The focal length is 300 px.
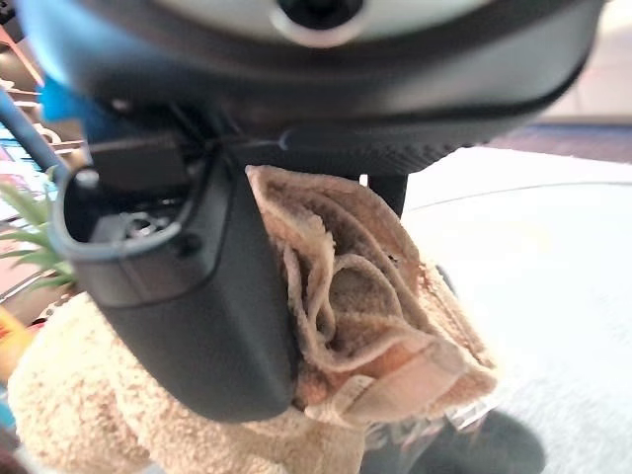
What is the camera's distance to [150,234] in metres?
0.05

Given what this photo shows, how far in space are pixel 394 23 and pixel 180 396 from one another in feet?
0.30

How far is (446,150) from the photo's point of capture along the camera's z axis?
65mm

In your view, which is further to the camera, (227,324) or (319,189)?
(319,189)

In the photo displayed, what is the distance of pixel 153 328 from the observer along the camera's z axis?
62mm

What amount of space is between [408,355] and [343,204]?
49mm

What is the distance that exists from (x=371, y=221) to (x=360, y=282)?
23 mm

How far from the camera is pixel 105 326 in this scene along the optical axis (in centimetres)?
10.4

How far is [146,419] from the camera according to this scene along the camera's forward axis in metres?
0.09

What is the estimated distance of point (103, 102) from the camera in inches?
1.93

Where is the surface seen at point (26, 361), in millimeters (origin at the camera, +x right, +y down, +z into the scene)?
(-111, 45, 113)

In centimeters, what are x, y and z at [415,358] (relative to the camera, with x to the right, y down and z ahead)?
(2.9, 3.3, 8.7)

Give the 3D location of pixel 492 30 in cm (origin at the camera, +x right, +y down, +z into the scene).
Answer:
(2.5, -3.0, 4.2)

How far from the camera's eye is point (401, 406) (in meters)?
0.08

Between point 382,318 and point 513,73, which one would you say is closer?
point 513,73

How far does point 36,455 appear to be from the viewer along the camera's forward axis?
0.10 m

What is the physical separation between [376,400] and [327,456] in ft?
0.11

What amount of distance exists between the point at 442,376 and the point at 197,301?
0.07 meters

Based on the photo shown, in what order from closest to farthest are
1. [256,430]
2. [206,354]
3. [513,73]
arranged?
[513,73] < [206,354] < [256,430]

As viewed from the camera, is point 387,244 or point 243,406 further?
point 387,244

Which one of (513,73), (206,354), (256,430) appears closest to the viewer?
(513,73)

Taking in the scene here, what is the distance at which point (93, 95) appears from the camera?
48mm

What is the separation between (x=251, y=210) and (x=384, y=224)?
5.2 cm
